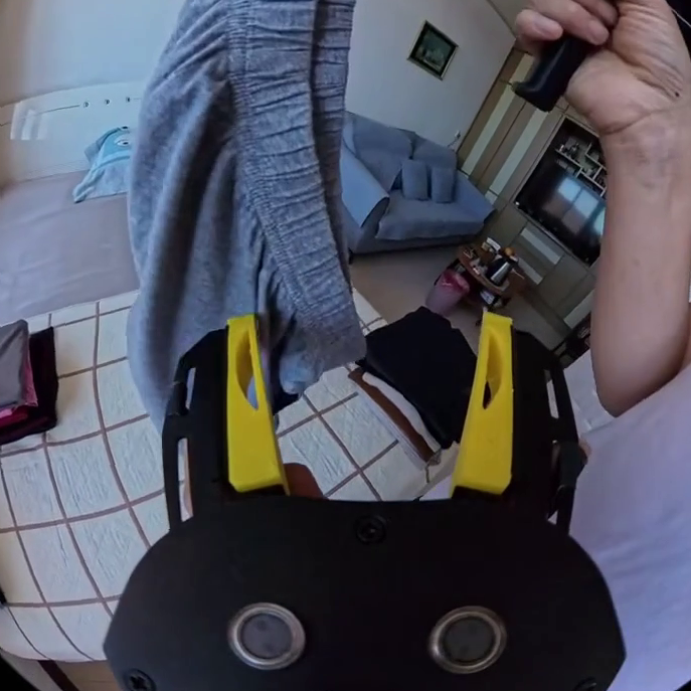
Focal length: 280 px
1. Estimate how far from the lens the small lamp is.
I don't see the small lamp anywhere in the frame.
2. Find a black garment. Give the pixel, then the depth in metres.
(425, 353), 0.89 m
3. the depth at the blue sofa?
~2.77 m
